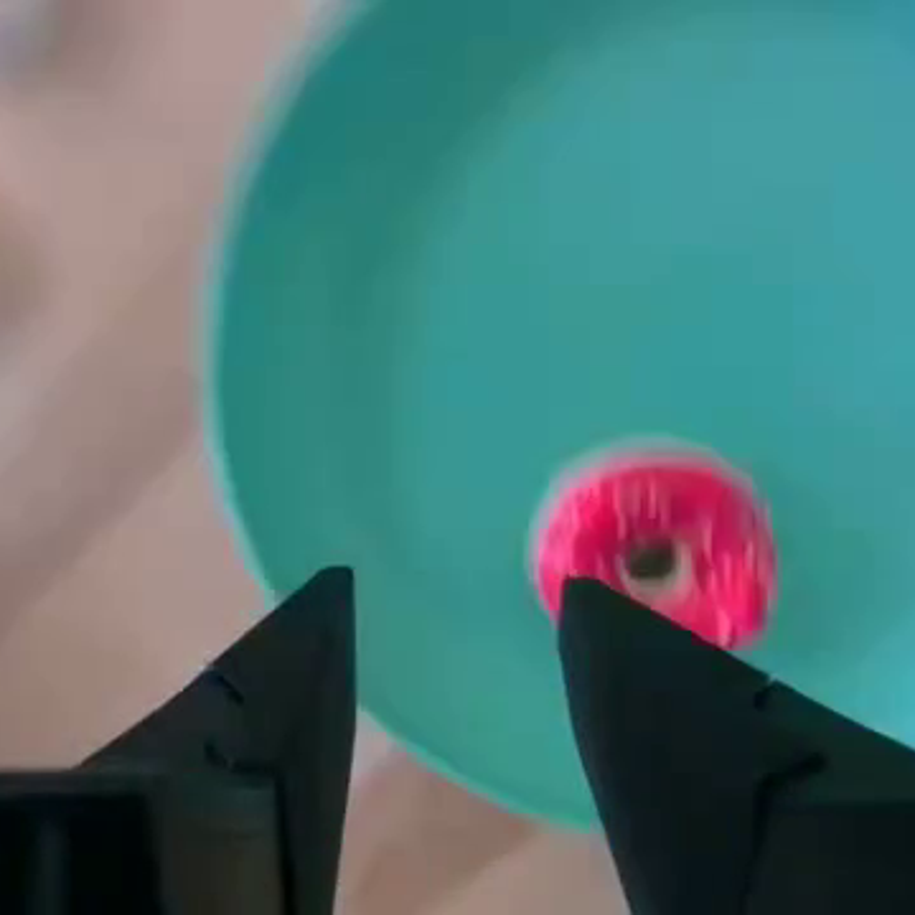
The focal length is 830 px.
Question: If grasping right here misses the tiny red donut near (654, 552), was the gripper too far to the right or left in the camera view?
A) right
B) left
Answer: B

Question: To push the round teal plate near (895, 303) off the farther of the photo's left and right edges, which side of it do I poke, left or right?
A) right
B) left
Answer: A

